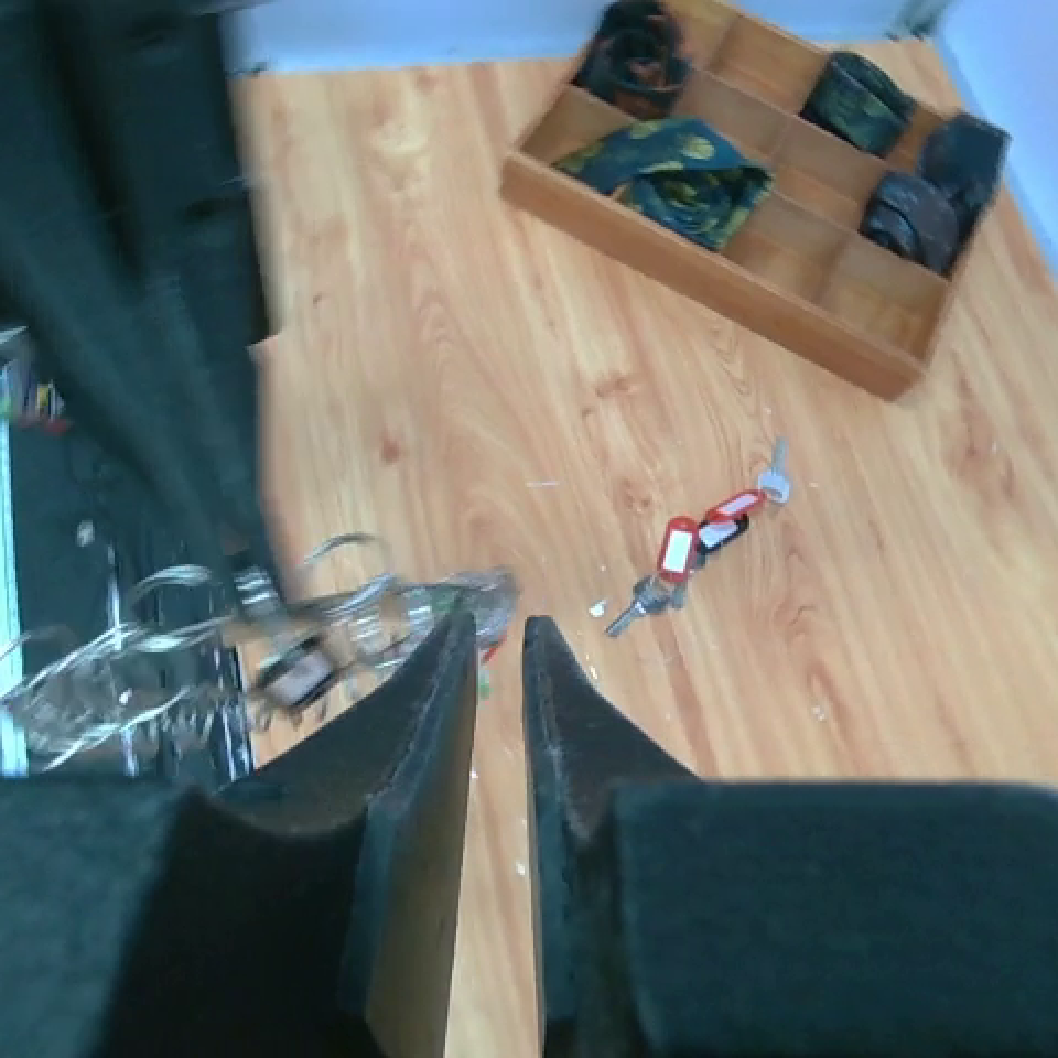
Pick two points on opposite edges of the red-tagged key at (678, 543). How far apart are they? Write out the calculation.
Physical size ≈ 4.9 cm
Edges: (671, 583), (684, 516)
Size in the image = sqrt((684 - 671)^2 + (583 - 516)^2) = 68 px
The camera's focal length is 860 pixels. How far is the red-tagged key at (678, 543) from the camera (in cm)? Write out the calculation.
Distance = focal length * physical size / size in the image = 860 * 4.9 / 68 = 62.0 cm
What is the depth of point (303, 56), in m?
0.740
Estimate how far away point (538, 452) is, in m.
0.597
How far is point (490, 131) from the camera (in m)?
0.694
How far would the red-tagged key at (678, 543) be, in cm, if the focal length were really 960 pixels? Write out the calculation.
Distance = focal length * physical size / size in the image = 960 * 4.9 / 68 = 69.2 cm
